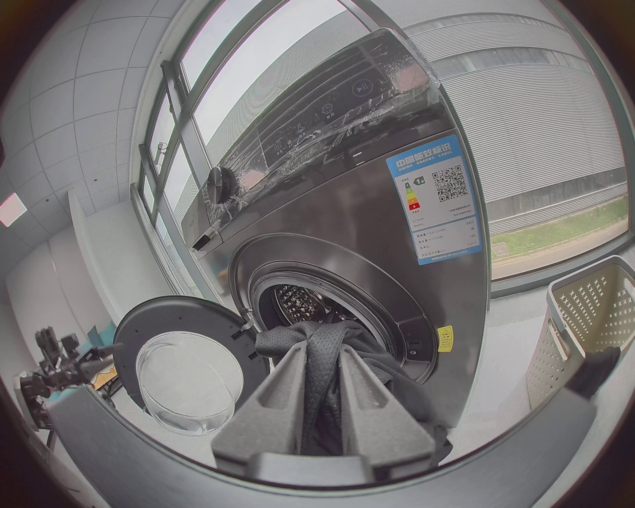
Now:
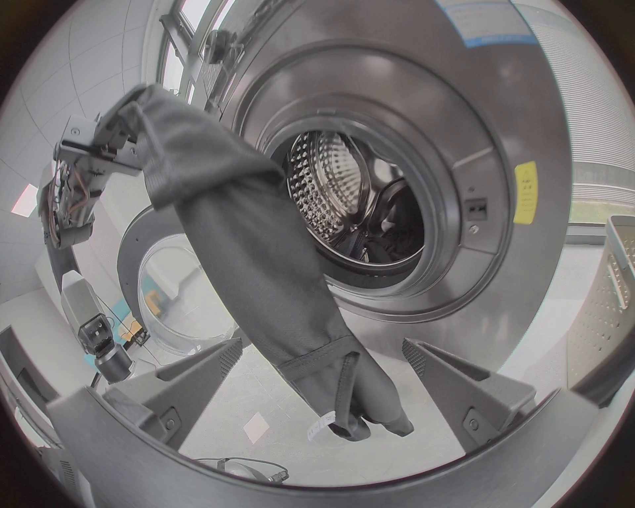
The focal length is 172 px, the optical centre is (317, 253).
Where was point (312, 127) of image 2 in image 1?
[301, 285]
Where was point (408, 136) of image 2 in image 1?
[368, 305]
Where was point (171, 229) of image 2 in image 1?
[169, 327]
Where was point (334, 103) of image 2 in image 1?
[319, 275]
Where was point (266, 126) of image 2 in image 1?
[262, 267]
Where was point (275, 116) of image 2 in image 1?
[270, 265]
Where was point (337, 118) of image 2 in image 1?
[320, 287]
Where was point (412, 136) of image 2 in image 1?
[371, 305]
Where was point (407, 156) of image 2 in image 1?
[367, 317]
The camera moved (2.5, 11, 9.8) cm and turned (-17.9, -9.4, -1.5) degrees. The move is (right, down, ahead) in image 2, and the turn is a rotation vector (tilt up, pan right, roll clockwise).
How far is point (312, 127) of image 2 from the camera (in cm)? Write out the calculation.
Same point in image 1: (301, 285)
Lens distortion: too large to triangulate
Depth ≈ 16.8 cm
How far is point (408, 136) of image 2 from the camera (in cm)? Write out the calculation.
Same point in image 1: (368, 305)
Lens distortion: too large to triangulate
Depth ≈ 12.6 cm
